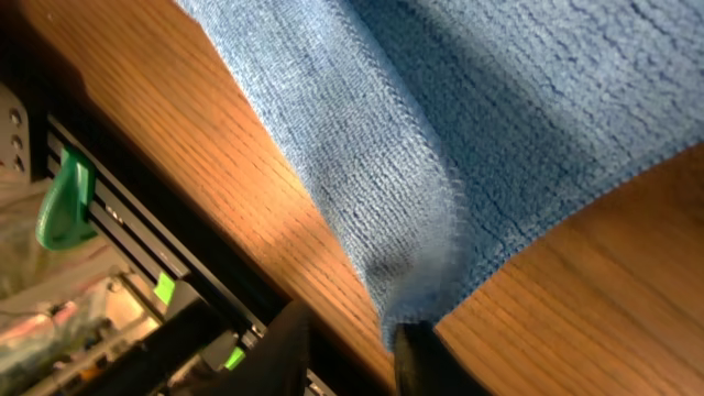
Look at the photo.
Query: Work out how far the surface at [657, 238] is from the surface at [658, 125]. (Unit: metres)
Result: 0.035 m
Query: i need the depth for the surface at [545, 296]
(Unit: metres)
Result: 0.127 m
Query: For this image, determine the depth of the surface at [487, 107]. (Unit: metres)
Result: 0.109 m
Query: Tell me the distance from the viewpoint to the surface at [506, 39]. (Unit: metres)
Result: 0.101 m
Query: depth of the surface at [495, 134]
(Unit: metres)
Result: 0.110 m
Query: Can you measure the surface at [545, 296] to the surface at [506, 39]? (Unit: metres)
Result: 0.089 m
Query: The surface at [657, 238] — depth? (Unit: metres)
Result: 0.105 m
